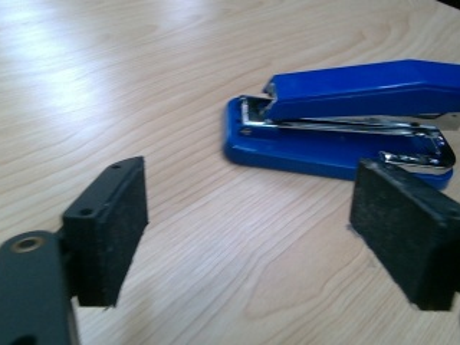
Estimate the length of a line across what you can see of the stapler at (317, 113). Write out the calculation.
Real size ≈ 13.0 cm
Endpoints: (228, 105), (458, 126)
Size in the image = √((458 − 228)² + (126 − 105)²) = 231 px
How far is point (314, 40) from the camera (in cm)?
28.8
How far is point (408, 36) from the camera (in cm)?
32.3
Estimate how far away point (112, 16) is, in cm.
27.0
